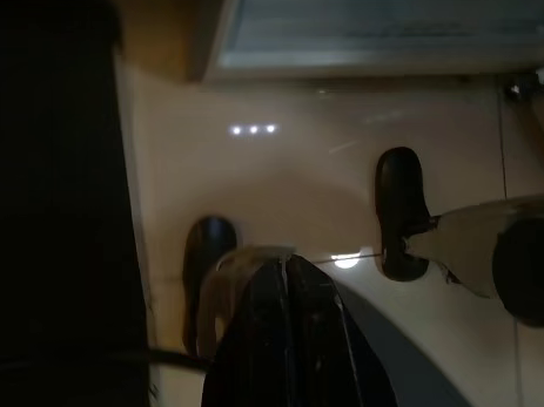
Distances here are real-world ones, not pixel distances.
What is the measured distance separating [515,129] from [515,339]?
0.325 meters

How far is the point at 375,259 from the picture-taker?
0.667 metres

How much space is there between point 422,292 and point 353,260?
0.115m

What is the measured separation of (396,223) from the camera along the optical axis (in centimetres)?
64.7

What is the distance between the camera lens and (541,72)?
25.75 inches

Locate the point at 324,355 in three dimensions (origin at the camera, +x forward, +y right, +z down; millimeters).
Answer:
(73, 8, 24)

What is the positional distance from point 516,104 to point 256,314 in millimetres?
765

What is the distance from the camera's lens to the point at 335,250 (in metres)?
0.655

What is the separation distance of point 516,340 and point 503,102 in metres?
0.369

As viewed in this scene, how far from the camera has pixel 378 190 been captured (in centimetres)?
66.3

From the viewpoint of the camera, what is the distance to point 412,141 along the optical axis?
0.692 m

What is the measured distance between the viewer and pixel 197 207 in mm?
613

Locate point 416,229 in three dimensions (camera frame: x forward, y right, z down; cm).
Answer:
(59.3, 18.0, 3.3)

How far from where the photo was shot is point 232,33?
19.51 inches

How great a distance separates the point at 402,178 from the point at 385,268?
126mm

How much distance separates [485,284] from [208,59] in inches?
14.90

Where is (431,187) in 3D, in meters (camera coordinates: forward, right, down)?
(0.696, 0.233, -0.023)

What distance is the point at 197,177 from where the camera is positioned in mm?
615
